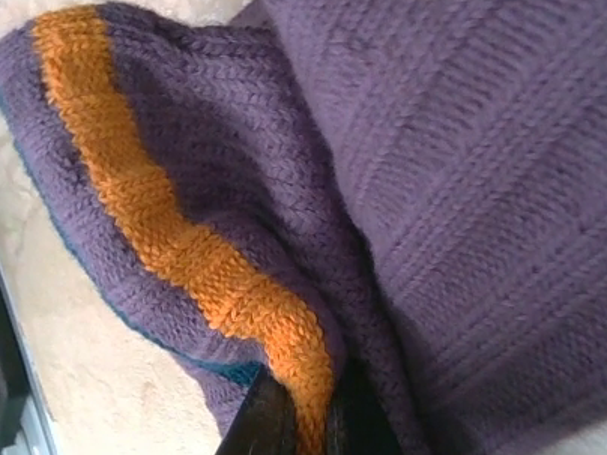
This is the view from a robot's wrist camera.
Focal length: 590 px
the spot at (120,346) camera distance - 7.4 in
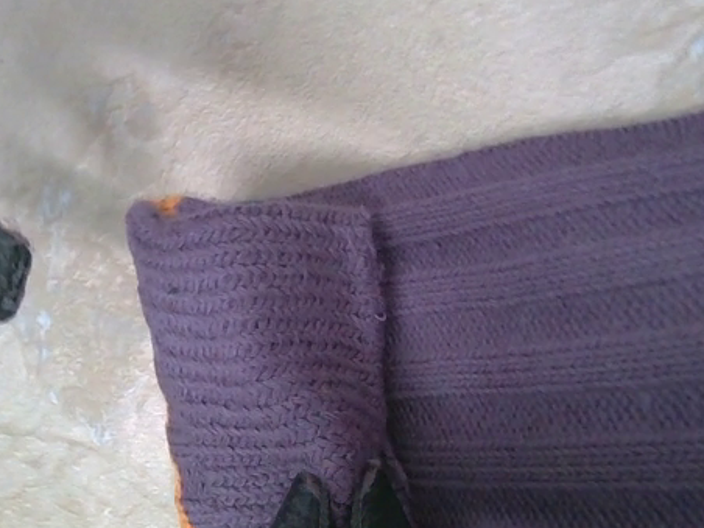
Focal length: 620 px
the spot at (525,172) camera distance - 3.8 in
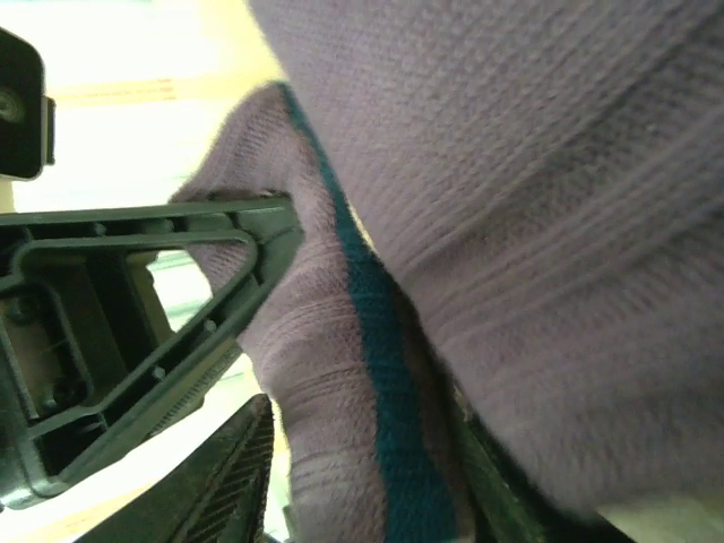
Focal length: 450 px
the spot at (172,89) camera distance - 23.2 in
